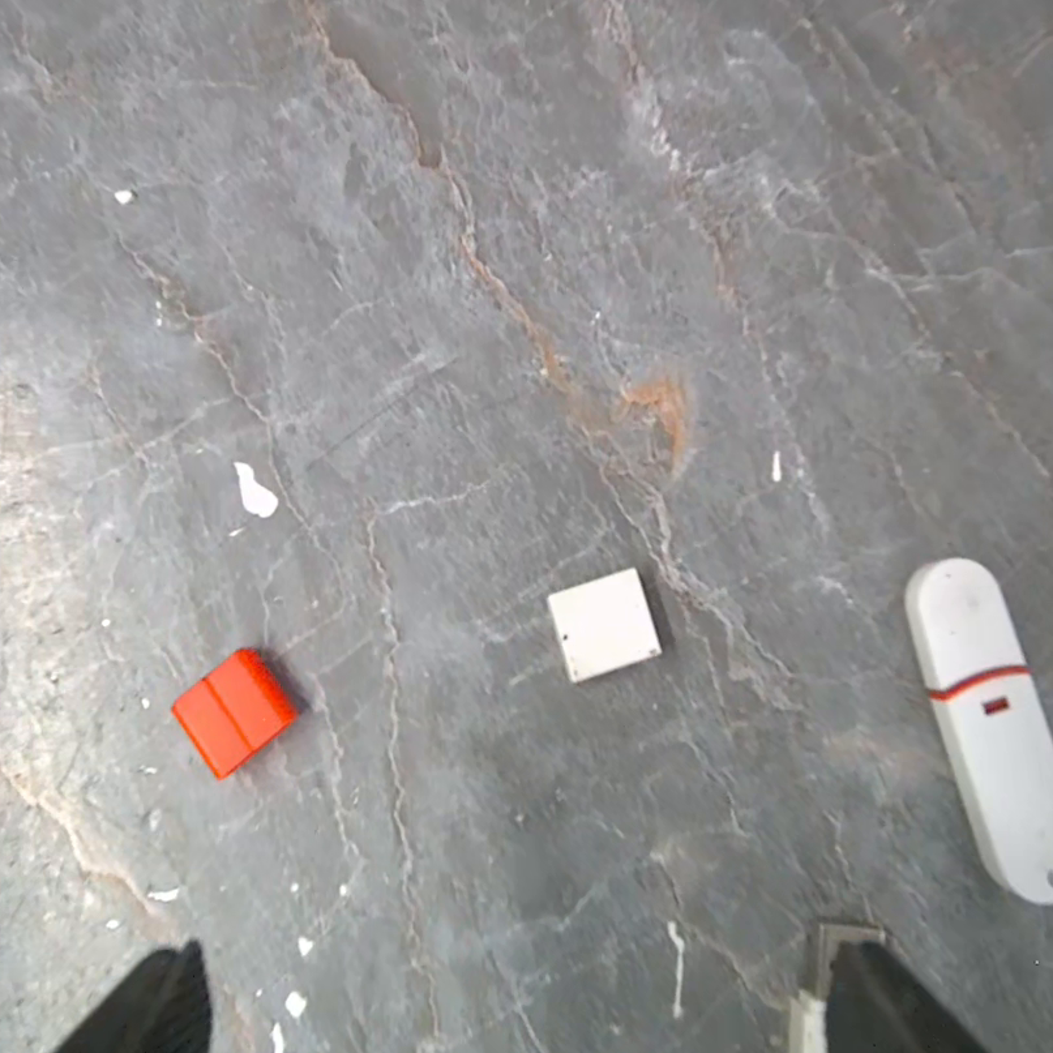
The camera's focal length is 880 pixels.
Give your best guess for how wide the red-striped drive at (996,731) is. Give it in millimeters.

20 mm

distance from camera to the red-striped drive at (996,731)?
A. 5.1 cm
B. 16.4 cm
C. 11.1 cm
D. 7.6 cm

B.

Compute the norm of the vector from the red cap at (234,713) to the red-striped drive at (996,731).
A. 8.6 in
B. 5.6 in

B.

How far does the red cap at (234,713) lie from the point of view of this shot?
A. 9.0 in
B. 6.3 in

B.

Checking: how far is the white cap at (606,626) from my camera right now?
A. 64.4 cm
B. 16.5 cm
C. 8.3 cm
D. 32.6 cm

B.

